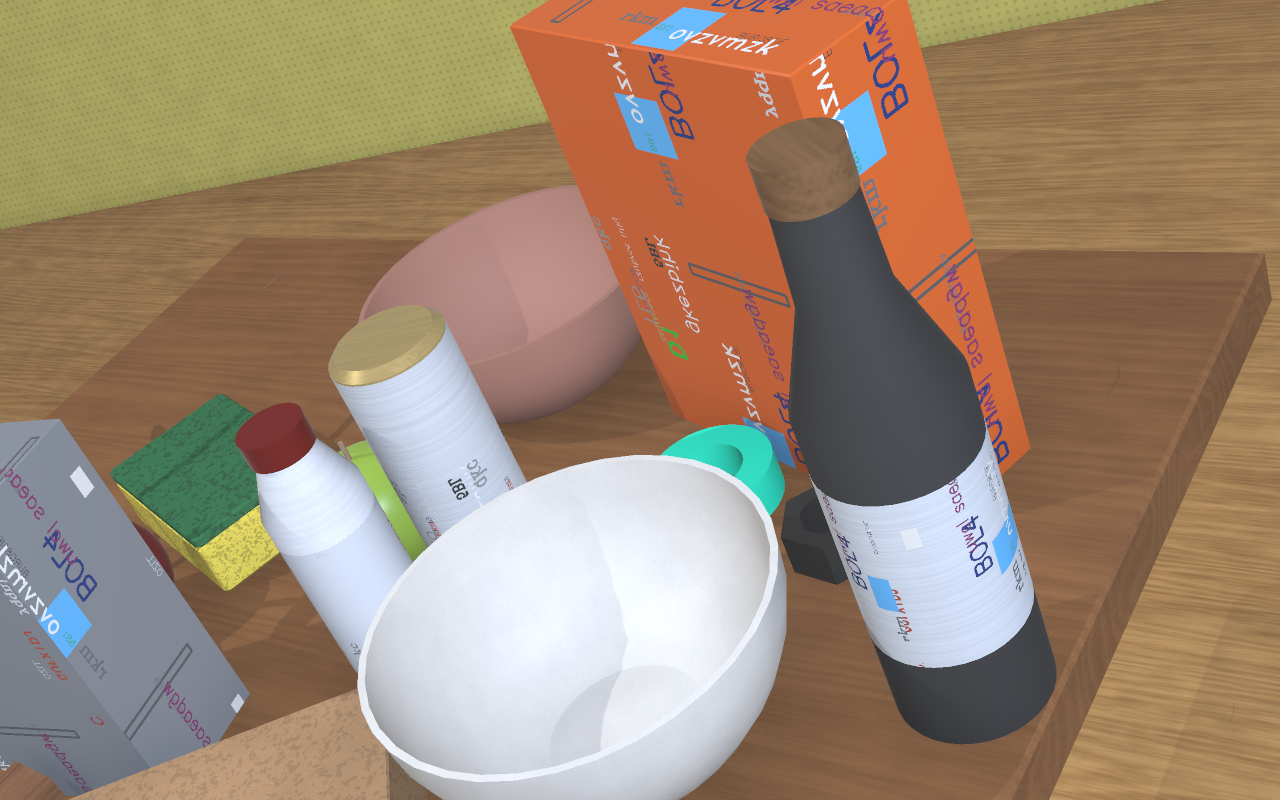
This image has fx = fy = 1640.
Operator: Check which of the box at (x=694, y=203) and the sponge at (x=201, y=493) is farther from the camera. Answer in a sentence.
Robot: The sponge is more distant.
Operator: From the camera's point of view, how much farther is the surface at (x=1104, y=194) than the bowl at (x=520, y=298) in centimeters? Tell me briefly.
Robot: 156.9 cm, approximately.
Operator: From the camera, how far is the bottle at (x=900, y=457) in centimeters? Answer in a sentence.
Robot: The camera is 50.8 cm from the bottle at (x=900, y=457).
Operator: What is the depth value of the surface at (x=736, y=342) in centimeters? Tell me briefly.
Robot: Estimated at 70.8 cm.
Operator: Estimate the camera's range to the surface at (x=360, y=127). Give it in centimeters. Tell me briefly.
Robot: Approximately 355.5 cm.
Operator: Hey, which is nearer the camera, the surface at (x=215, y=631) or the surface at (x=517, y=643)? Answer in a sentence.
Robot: The surface at (x=517, y=643) is closest.
